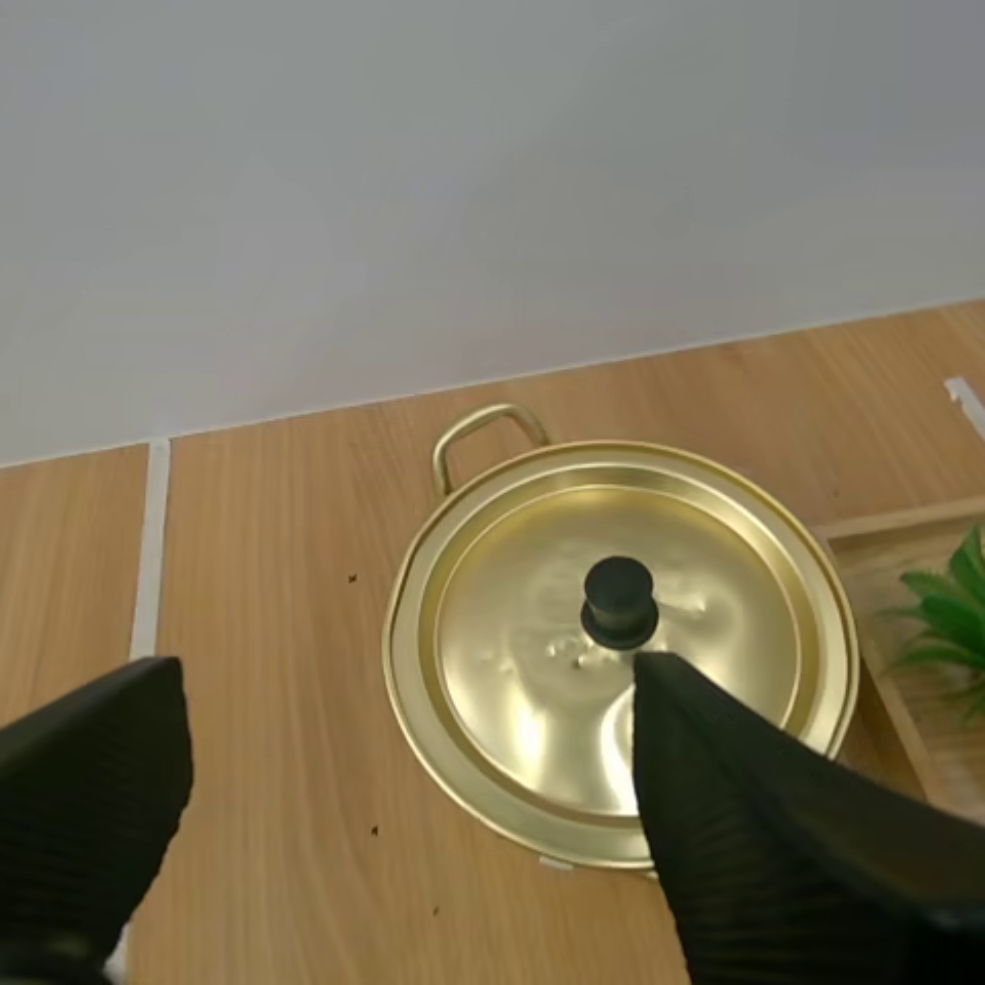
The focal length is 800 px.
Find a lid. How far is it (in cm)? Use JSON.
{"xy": [583, 555], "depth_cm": 32.1}
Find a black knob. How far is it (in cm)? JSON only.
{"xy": [618, 614], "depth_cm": 27.4}
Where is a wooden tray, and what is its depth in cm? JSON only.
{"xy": [983, 770], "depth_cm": 32.3}
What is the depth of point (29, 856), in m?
0.076
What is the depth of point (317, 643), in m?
0.383
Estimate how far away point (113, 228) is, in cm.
35.5
